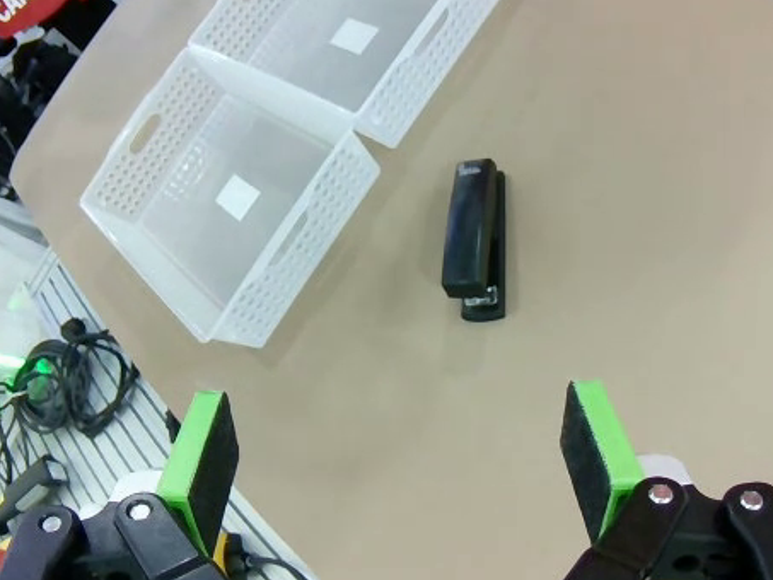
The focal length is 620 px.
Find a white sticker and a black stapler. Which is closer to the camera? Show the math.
White sticker: pixel (352, 34), depth ~ 63.5 cm
Black stapler: pixel (475, 256), depth ~ 41.3 cm
Depths: 41.3 < 63.5
Closer to the camera: black stapler
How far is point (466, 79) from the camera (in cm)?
54.6
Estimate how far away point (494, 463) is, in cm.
40.4
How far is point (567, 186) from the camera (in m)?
0.46
